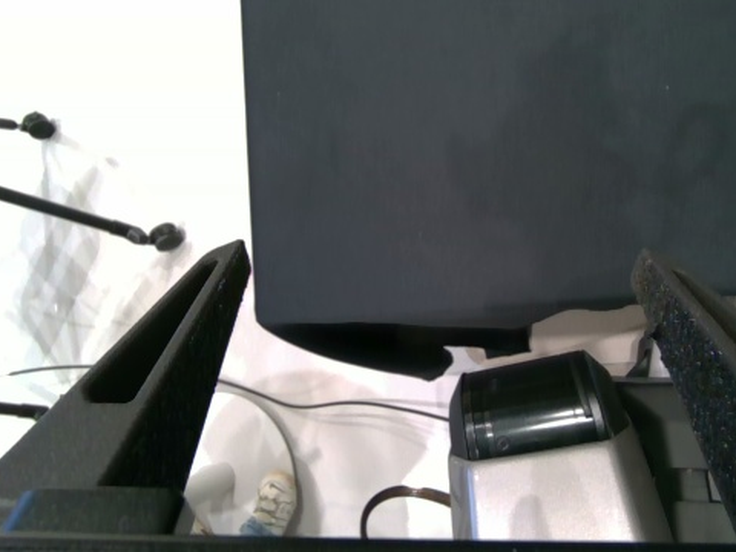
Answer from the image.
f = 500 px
1. How far away does the spot at pixel (586, 172) sit from the point where this was shot in centimetres?
34.8
2. What's the camera's distance to the spot at pixel (558, 465) in centimetres?
22.3
3. Answer this for the image: the spot at pixel (131, 302) closer to the camera than the spot at pixel (500, 203)? (yes/no)
no
